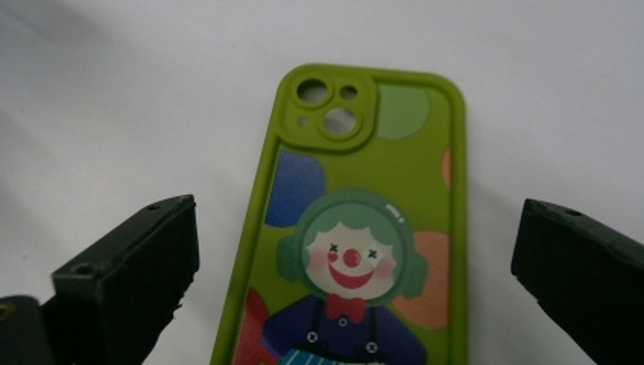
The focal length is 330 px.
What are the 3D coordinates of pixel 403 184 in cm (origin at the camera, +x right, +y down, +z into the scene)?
(2.9, 0.1, 11.8)

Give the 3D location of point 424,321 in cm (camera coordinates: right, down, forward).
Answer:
(3.1, 4.3, 10.1)

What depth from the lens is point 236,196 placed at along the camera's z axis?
13.4 centimetres

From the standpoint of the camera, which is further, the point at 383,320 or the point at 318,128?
the point at 318,128

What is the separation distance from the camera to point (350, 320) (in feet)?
0.336

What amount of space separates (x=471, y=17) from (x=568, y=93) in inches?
2.28

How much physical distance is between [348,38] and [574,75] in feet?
0.336

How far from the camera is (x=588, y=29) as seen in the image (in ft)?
0.502

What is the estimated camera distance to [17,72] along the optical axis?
0.172m

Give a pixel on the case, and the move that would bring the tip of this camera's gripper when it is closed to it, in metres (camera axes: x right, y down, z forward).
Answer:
(357, 228), offset (0.003, 0.009, 0.001)

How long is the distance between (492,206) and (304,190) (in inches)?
2.79

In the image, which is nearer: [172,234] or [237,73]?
[172,234]

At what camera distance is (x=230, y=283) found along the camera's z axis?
112 millimetres

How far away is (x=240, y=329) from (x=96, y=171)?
0.321ft

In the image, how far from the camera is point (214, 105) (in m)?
0.153

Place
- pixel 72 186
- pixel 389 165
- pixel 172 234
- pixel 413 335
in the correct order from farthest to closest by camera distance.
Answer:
pixel 72 186 → pixel 389 165 → pixel 413 335 → pixel 172 234

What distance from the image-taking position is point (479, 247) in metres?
0.118

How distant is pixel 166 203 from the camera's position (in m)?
0.082
